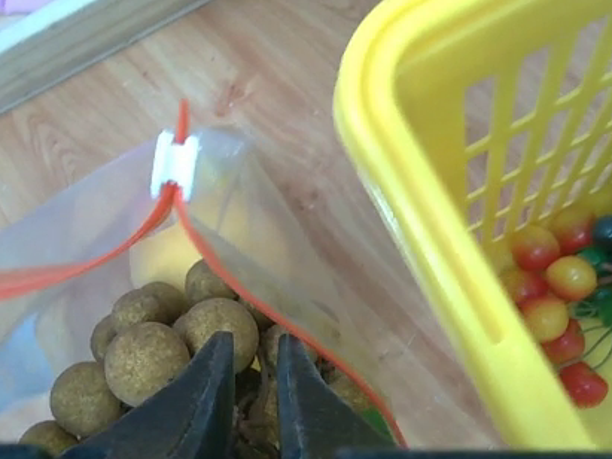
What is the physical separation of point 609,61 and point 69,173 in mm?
345

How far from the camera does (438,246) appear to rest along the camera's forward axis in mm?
115

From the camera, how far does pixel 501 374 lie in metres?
0.108

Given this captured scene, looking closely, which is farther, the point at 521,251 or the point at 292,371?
the point at 521,251

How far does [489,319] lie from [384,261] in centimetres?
24.9

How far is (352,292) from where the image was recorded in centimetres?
35.8

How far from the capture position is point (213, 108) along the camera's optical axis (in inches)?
15.81

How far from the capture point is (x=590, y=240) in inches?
12.47

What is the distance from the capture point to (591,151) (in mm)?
273

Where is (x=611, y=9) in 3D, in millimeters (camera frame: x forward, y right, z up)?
(152, 77, 55)

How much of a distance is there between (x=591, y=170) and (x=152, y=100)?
28.2 cm

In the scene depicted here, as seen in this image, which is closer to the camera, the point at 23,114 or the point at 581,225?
the point at 581,225

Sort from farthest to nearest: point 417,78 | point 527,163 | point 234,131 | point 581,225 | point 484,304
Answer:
point 234,131 > point 581,225 > point 527,163 > point 417,78 > point 484,304

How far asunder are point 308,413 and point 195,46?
368 mm

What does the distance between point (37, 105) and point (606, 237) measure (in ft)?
1.264

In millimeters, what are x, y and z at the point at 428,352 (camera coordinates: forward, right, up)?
(343, 72, -73)

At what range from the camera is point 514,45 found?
0.479 feet

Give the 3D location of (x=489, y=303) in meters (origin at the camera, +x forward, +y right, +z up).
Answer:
(0.111, 0.035, -0.014)

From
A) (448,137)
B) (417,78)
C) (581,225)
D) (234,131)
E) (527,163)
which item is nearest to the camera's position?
(417,78)

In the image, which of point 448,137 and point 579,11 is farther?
point 448,137

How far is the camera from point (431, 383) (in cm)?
33.9

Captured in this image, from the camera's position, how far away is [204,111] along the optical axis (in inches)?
15.82

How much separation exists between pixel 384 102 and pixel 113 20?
1.084ft
